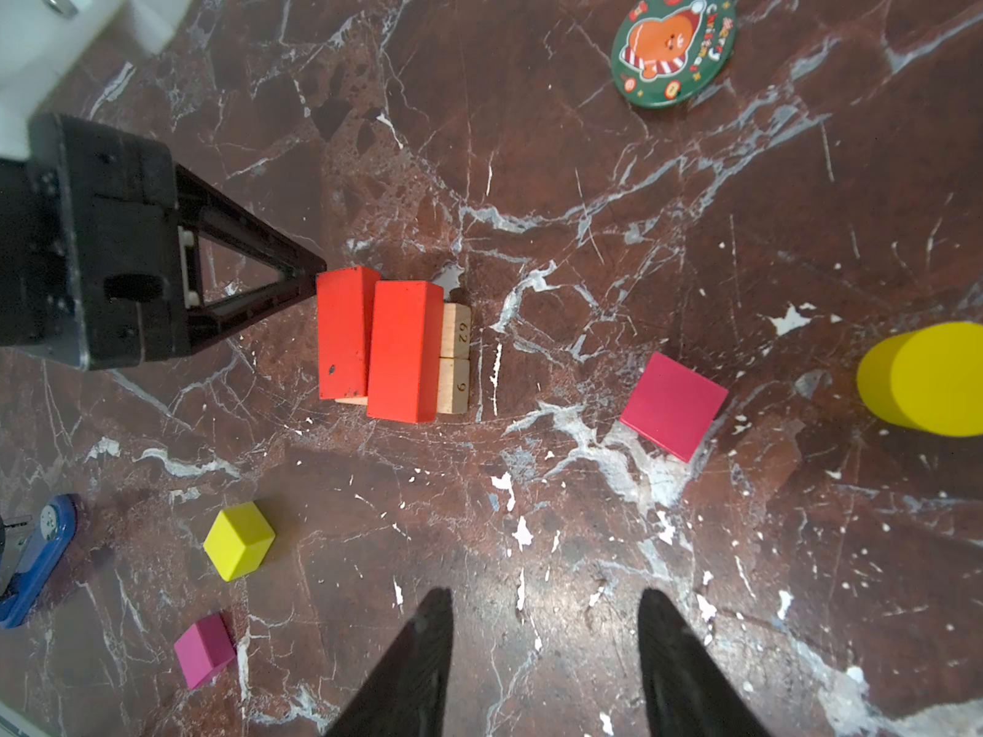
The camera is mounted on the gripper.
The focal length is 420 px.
Q1. To crop the yellow cube at (242, 535) out of the photo while keeping the magenta cube at (205, 651), which edge should you trim from: bottom or top?
A1. top

Q2. To keep a tool well away from the magenta cube at (205, 651), on which side of the yellow cylinder at (942, 377) should it wait, left or right in the image?
A2. right

Q3. Reading the image from left to right, which do you come to first, the block at (676, 400) or the magenta cube at (205, 651)?
A3. the magenta cube

Q4. For a time-of-flight sensor at the lens, would the yellow cylinder at (942, 377) or the yellow cube at (242, 535) return its echo later? Answer the yellow cylinder at (942, 377) or the yellow cube at (242, 535).
A4. the yellow cube

Q5. Which would a tape measure from the camera show a smaller reading for, the yellow cylinder at (942, 377) or the magenta cube at (205, 651)?
A5. the yellow cylinder

Q6. After turning the image a quarter turn clockwise, would the yellow cylinder at (942, 377) sit below or above the block at (676, 400)?
A6. below

